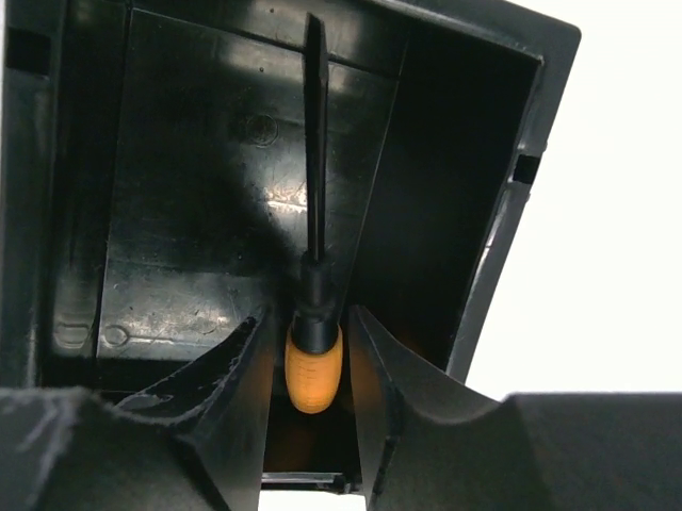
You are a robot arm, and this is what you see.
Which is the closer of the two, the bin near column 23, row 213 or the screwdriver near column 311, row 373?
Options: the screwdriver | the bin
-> the bin
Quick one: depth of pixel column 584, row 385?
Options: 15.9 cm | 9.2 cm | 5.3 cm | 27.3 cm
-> 27.3 cm
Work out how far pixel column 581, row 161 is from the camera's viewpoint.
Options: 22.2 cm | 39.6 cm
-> 22.2 cm
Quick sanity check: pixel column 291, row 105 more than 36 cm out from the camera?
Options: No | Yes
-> No
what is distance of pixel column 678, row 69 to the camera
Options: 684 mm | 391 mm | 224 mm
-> 224 mm
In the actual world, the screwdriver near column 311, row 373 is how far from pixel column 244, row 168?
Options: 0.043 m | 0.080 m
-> 0.080 m
